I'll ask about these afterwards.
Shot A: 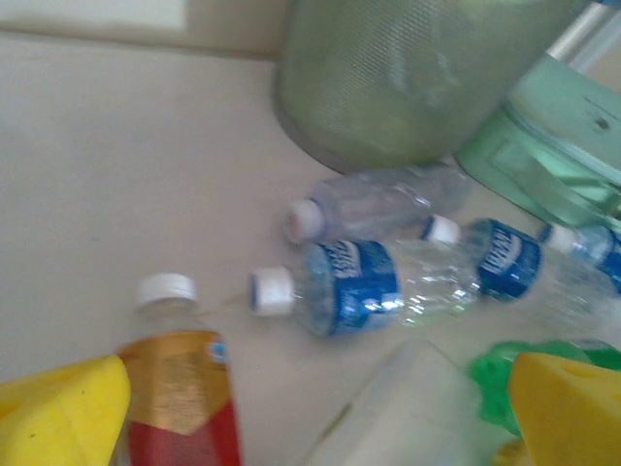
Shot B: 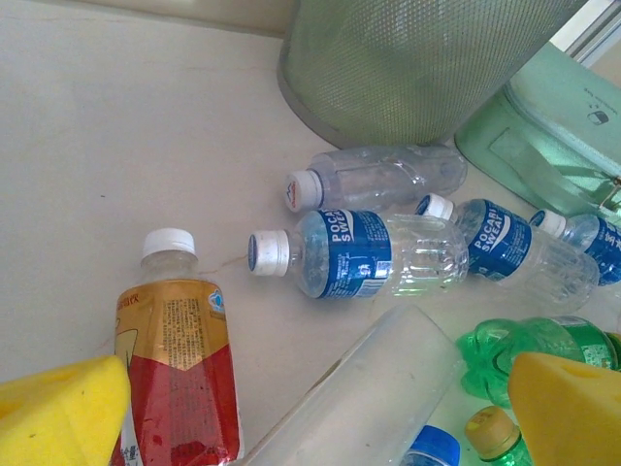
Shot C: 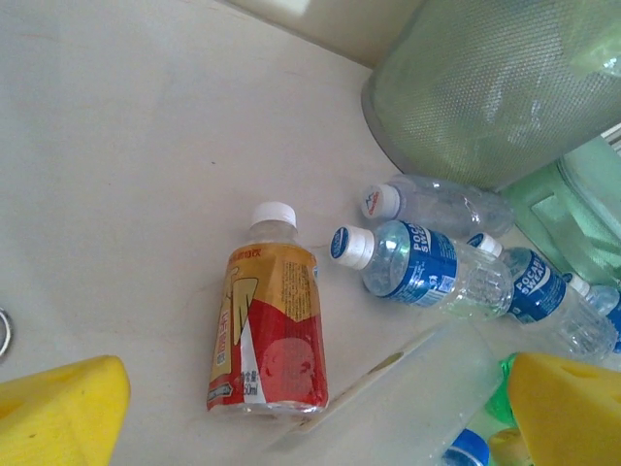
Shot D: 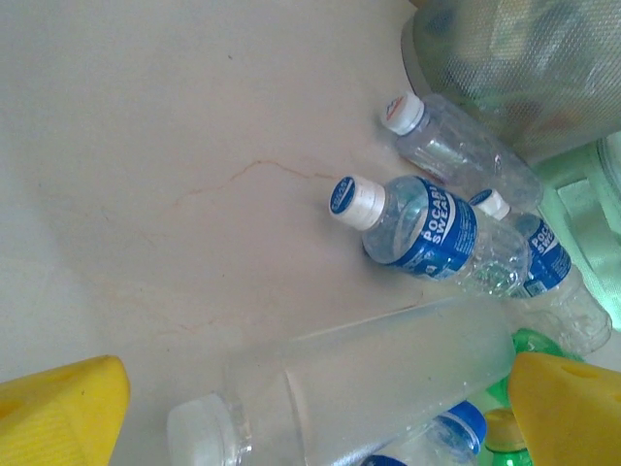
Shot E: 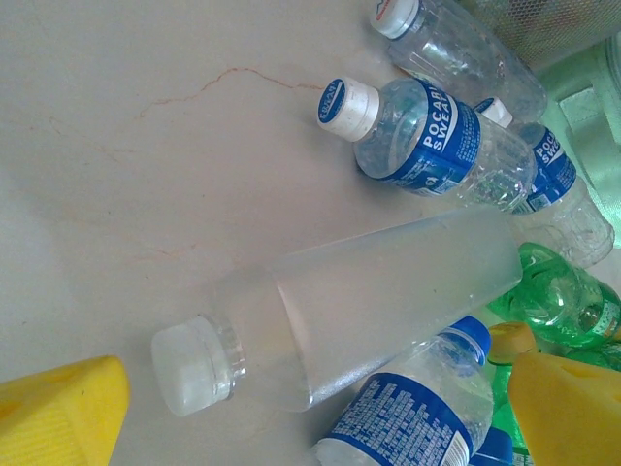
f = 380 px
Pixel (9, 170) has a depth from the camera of 14.1 cm.
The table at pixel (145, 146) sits 17.3 cm from the camera.
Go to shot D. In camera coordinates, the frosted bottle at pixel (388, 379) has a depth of 17.5 cm.
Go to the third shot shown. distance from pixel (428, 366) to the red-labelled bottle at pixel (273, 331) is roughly 10.8 cm
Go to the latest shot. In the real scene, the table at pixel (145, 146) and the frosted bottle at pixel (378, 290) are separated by 12.2 cm, point to point.
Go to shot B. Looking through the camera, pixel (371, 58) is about 30.7 cm away.
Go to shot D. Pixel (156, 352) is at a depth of 17.4 cm.
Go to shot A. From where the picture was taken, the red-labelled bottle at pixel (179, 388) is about 17.3 cm away.
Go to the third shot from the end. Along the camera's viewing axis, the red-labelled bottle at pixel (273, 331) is 19.5 cm out.
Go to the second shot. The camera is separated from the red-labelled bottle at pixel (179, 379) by 17.4 cm.
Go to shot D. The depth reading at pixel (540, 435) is 8.1 cm.
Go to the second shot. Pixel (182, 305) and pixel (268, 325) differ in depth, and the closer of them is pixel (182, 305).
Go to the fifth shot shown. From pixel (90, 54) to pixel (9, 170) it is 6.4 cm.
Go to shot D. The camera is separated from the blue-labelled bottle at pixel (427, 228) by 22.5 cm.
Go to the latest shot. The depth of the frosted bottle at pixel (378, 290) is 15.8 cm.
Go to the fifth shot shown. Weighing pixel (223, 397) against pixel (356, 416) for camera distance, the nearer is pixel (223, 397).
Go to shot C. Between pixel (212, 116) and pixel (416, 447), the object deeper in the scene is pixel (212, 116).
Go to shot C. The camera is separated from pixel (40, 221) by 21.8 cm.
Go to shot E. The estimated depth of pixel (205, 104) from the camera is 19.6 cm.
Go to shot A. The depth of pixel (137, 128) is 32.5 cm.
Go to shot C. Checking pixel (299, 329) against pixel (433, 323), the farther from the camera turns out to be pixel (433, 323).
